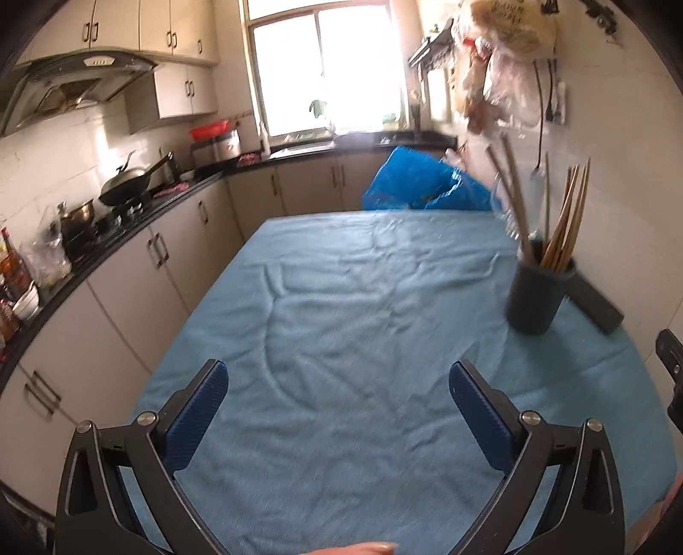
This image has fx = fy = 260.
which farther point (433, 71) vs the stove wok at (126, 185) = Point (433, 71).
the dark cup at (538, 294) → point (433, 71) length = 1.728 metres.
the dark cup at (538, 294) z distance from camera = 0.236 metres.
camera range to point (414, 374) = 0.258 metres.
